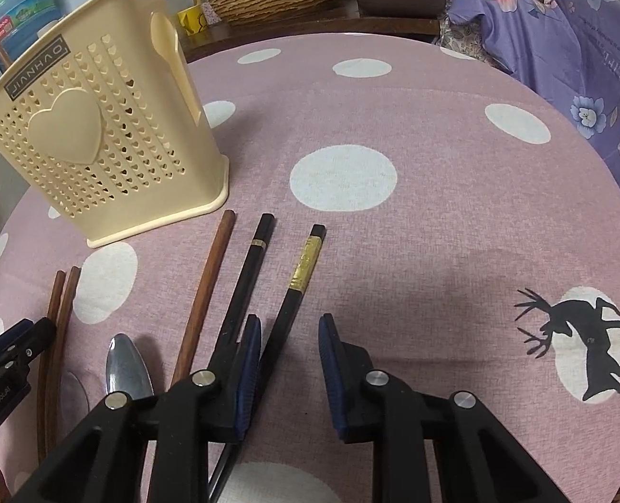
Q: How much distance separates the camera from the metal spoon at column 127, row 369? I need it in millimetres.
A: About 113 millimetres.
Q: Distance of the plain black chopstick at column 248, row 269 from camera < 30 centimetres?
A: Yes.
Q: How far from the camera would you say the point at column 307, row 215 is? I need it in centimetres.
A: 17.3 centimetres from the camera.
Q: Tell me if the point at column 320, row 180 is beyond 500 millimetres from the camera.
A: No.
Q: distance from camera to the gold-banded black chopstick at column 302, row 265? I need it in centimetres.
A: About 15.0 centimetres.
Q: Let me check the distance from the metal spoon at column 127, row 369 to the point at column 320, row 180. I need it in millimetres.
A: Around 160 millimetres.
